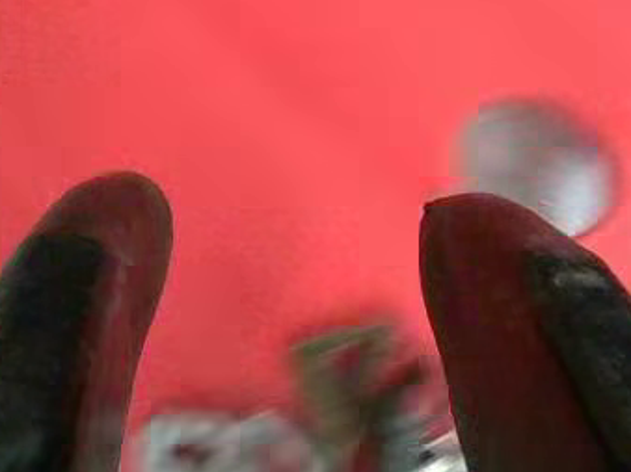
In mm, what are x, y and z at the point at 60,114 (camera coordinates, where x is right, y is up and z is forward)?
(-58, 28, 165)

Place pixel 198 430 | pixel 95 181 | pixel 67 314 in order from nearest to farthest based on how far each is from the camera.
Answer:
pixel 67 314 → pixel 95 181 → pixel 198 430

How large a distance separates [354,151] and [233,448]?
6.4cm

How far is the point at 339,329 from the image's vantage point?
15.2 cm

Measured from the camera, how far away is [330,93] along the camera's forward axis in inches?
6.38

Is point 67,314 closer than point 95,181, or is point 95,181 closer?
point 67,314

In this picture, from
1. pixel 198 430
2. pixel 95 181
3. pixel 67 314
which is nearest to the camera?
pixel 67 314

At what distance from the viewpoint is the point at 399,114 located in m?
0.16

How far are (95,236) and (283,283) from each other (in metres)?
0.08

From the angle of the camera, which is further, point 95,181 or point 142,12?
point 142,12

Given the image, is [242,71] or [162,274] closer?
[162,274]

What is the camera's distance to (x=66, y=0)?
170 millimetres

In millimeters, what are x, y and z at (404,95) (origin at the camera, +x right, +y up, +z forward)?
(19, 30, 161)

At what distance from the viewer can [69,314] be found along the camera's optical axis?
6.3 centimetres

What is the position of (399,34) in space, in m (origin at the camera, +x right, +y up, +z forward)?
(0.018, 0.044, 0.164)

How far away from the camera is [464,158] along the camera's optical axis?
15.9cm

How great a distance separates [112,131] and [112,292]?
10.3 cm

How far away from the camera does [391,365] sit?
0.15 meters

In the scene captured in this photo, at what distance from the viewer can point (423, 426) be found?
148mm

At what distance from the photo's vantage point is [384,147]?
159 millimetres

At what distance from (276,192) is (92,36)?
58 mm

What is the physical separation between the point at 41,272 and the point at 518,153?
115mm

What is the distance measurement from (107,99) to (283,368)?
7.1 centimetres
